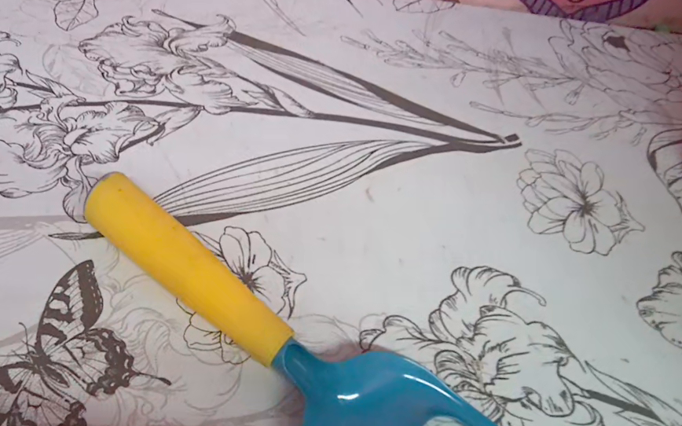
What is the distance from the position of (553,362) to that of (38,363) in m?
0.204

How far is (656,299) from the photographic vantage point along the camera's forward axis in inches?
10.88

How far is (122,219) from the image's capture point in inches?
8.05

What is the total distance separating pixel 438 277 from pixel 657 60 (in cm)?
24.4

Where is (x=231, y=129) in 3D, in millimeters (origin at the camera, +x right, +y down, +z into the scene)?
(-61, -42, 284)

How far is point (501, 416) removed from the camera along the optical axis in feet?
0.712

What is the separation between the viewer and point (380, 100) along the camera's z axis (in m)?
0.327

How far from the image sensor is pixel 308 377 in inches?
7.52

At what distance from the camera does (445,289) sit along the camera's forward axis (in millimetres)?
251

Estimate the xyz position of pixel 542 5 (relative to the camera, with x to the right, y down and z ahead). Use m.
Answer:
(0.136, -0.140, 0.460)

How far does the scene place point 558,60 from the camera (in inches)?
15.40

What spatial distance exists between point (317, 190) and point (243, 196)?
0.037 m

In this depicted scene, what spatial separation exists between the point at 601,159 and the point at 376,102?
0.391 feet

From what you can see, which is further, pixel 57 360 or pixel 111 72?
pixel 111 72

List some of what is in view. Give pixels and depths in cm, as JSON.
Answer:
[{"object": "hand fork", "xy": [273, 356], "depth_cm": 19.0}]

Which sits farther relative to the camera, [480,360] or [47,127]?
[47,127]

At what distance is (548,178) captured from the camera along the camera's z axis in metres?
0.315

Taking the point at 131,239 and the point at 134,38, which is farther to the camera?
the point at 134,38
